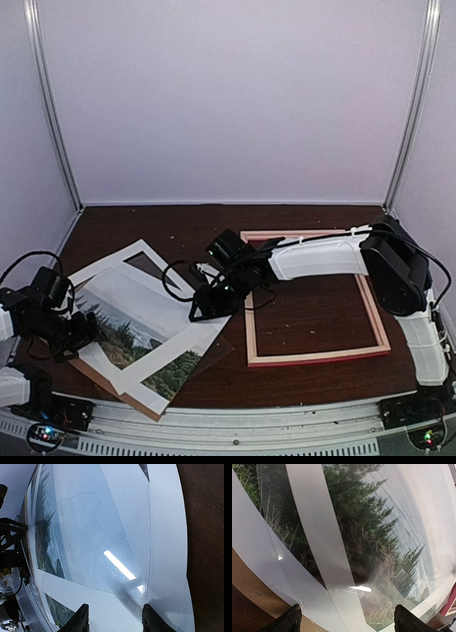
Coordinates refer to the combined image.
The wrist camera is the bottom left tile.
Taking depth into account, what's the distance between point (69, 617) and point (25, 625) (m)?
0.667
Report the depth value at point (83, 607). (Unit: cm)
8.3
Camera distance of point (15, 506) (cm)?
35.1
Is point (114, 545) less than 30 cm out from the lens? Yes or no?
yes
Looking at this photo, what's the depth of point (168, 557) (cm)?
8.1
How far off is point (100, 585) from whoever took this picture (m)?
0.118
